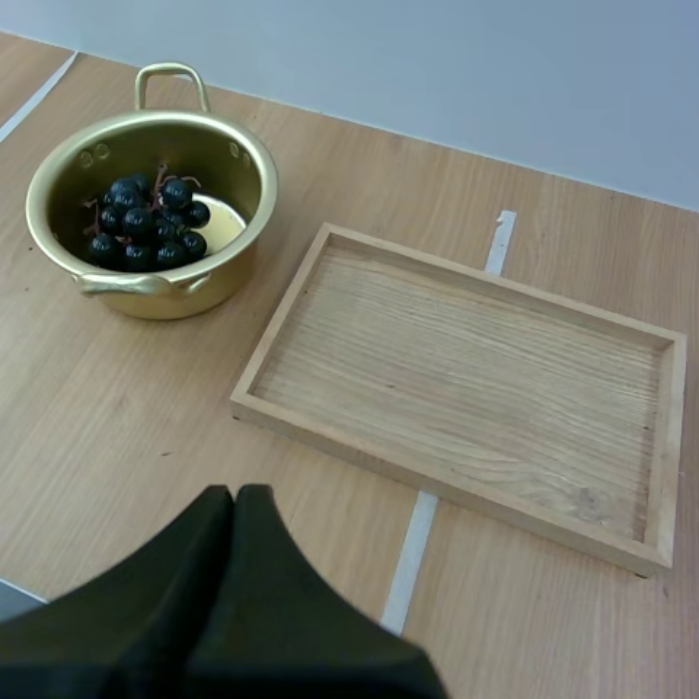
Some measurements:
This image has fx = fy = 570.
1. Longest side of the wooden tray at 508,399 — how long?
It's about 26.2 centimeters long.
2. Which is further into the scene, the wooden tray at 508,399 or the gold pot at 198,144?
I think the gold pot.
